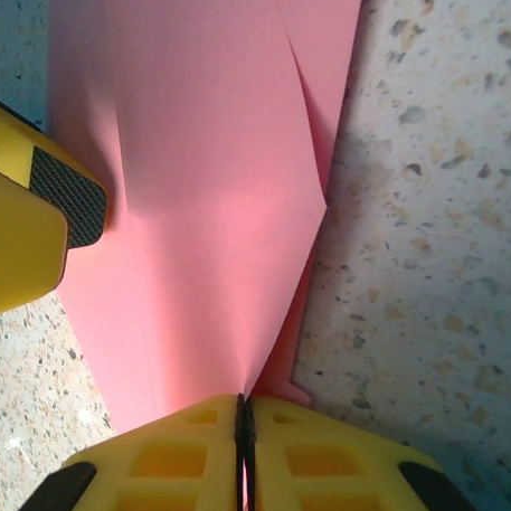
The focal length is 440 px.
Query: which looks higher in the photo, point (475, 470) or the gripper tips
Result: The gripper tips are higher in the photo.
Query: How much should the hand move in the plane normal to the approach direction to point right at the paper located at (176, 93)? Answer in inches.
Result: The gripper should go 0.6 inches left and 2.4 inches up.
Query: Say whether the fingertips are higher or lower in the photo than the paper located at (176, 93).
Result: The fingertips are lower in the photo.
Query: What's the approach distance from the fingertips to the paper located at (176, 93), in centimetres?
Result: 2.9 centimetres along the approach axis.
